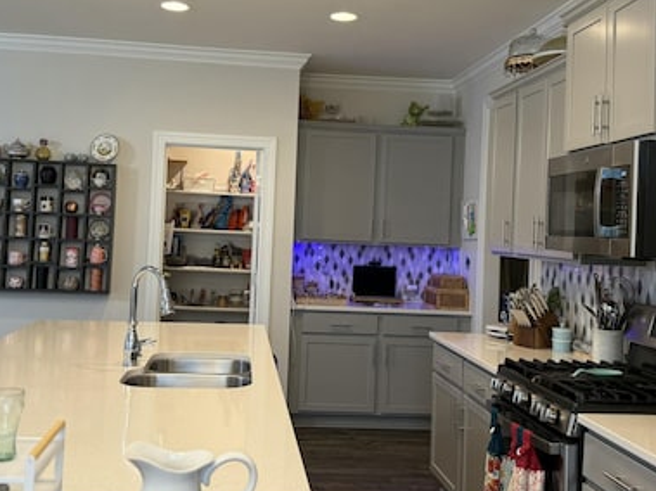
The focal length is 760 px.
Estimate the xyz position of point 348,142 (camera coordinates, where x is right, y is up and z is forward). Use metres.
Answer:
(0.16, 0.79, 5.78)

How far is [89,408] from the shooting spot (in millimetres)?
2213

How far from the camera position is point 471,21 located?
172 inches

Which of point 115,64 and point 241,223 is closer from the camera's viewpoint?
point 115,64

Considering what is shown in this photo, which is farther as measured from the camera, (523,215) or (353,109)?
(353,109)

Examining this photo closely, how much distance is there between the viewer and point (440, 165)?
19.3 ft

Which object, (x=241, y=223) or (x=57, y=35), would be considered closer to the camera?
(x=57, y=35)

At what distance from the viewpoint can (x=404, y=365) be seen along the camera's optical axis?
221 inches

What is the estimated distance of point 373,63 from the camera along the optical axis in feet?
18.1

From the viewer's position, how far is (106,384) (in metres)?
2.58

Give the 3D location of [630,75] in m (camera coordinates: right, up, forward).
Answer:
(1.07, 0.60, 2.69)

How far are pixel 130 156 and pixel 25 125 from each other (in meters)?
0.74

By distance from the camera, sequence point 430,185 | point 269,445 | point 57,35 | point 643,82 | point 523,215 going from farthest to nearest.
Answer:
point 430,185 → point 57,35 → point 523,215 → point 643,82 → point 269,445

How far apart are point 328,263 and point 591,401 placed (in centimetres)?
368

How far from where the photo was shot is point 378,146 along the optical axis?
5.82m

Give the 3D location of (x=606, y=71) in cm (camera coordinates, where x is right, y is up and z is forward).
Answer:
(105, 66, 287)

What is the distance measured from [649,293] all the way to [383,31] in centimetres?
225

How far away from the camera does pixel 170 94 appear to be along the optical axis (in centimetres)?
523

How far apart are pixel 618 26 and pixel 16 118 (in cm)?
393

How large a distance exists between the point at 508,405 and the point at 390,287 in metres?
3.08

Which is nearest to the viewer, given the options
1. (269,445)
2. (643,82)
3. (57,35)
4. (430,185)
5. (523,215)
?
(269,445)

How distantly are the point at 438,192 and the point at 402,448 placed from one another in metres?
1.94

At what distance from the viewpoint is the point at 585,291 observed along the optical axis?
399 cm
